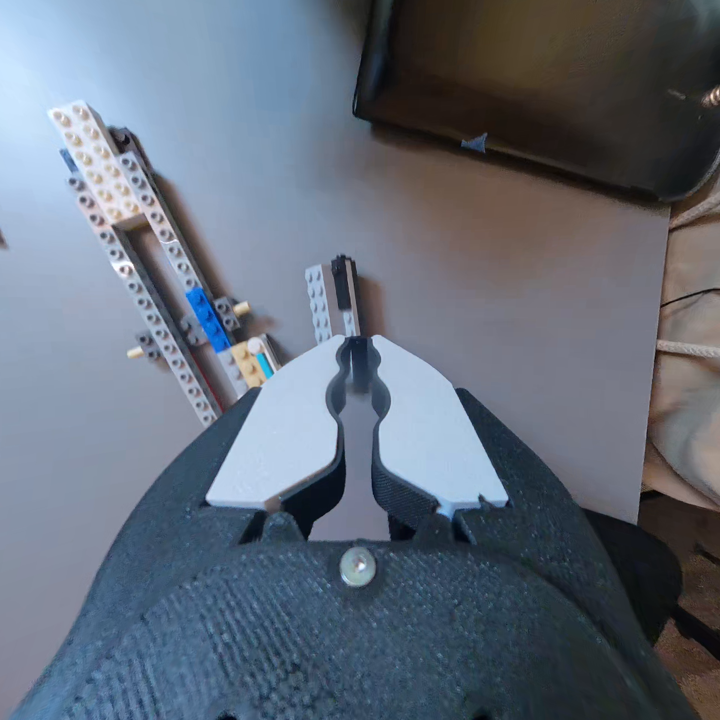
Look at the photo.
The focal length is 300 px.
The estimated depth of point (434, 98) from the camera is 15.1cm.
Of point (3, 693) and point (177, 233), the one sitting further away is point (3, 693).
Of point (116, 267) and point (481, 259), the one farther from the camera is point (481, 259).
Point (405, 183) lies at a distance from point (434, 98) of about 3.9cm.
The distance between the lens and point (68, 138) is 13.1cm.
